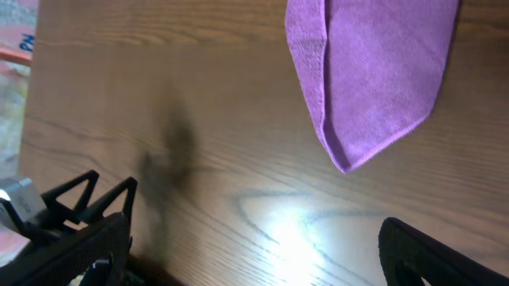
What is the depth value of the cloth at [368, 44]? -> Approximately 26.7 cm
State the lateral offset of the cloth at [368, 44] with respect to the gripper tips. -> Right 12.0 cm
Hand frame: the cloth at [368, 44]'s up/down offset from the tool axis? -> Up 5.2 cm
